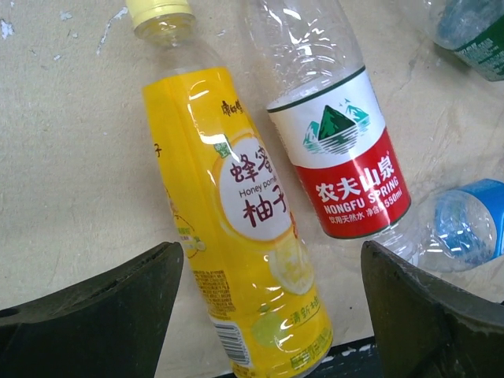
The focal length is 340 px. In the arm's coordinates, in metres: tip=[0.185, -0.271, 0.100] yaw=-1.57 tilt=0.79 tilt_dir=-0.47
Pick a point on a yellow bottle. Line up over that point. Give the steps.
Yellow bottle: at (246, 253)
Going straight down, the gripper lands at: (252, 233)
Gap right in the picture: about -0.003 m
Gap up in the picture: about -0.010 m
Picture right, in the arm's axes = (cos(yaw), sin(yaw)) = (cos(-1.57), sin(-1.57)) = (0.001, -1.000)
Picture up, in the arm's axes = (-sin(yaw), cos(yaw)) = (1.000, 0.001)
Move = gap right * picture right + gap up * picture up = -0.003 * (0.001, -1.000) + (-0.010) * (1.000, 0.001) = (-0.010, 0.003) m
Goal = tip + move = (0.185, -0.271) + (-0.010, 0.003) = (0.175, -0.268) m
Length of the move = sqrt((-0.010)^2 + 0.003^2) = 0.010 m
Lined up to begin with (within 0.02 m)? 0.010 < 0.02, so yes
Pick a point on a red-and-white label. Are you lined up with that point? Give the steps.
Red-and-white label: at (332, 130)
Going straight down, the gripper lands at: (252, 233)
Gap right in the picture: about 0.046 m
Gap up in the picture: about 0.052 m
Picture right, in the arm's axes = (cos(yaw), sin(yaw)) = (cos(-1.57), sin(-1.57)) = (0.001, -1.000)
Picture up, in the arm's axes = (-sin(yaw), cos(yaw)) = (1.000, 0.001)
Move = gap right * picture right + gap up * picture up = 0.046 * (0.001, -1.000) + 0.052 * (1.000, 0.001) = (0.052, -0.046) m
Goal = tip + move = (0.185, -0.271) + (0.052, -0.046) = (0.237, -0.317) m
Length of the move = sqrt(0.052^2 + (-0.046)^2) = 0.069 m
Lined up (within 0.02 m)? 0.069 >= 0.02, so no
